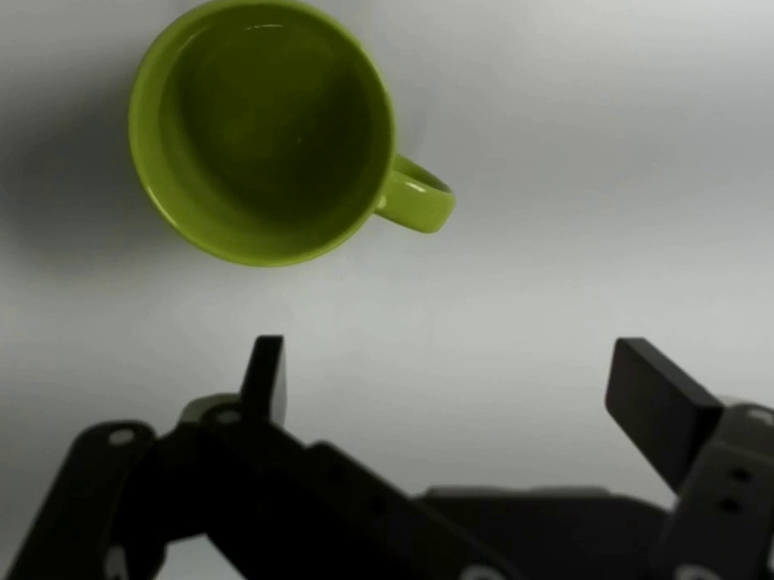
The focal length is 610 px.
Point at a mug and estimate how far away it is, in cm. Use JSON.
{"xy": [269, 125], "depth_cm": 28.0}
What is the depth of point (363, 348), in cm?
33.3
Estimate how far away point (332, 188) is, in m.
0.255
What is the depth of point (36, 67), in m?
0.269
